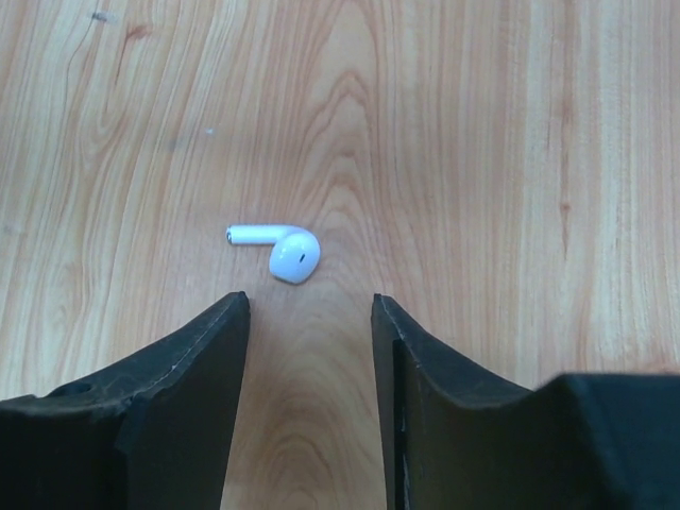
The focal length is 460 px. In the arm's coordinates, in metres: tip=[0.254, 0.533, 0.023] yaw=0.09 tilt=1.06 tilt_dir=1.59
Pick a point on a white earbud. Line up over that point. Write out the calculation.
White earbud: at (278, 249)
Where the gripper would land: (305, 308)
Gap right in the image ≈ -0.009 m
Gap up in the image ≈ 0.019 m
Image right, in the arm's axes = (cos(yaw), sin(yaw)) = (cos(0.09), sin(0.09)) = (0.996, 0.090)
Image up, in the arm's axes = (-sin(yaw), cos(yaw)) = (-0.090, 0.996)
Move = gap right × image right + gap up × image up = -0.009 × (0.996, 0.090) + 0.019 × (-0.090, 0.996) = (-0.011, 0.018) m
Target = tip + move = (0.254, 0.533) + (-0.011, 0.018) = (0.243, 0.551) m
Length of the move = √((-0.011)² + 0.018²) = 0.021 m
Already lined up (within 0.02 m)? 0.021 ≥ 0.02, so no
